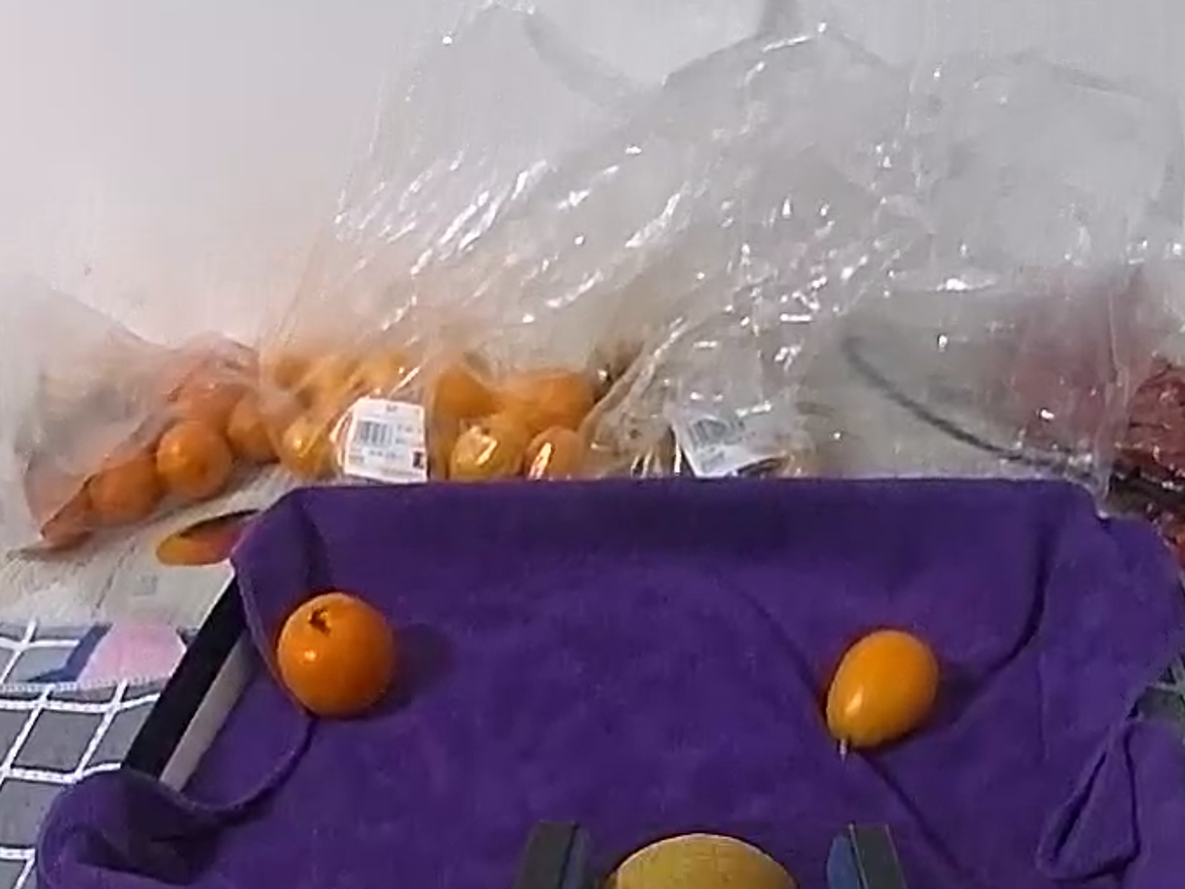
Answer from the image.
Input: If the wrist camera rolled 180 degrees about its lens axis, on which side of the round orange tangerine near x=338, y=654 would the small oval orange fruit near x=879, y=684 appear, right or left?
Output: Left
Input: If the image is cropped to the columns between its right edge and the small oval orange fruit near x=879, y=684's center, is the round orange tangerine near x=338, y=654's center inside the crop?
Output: No
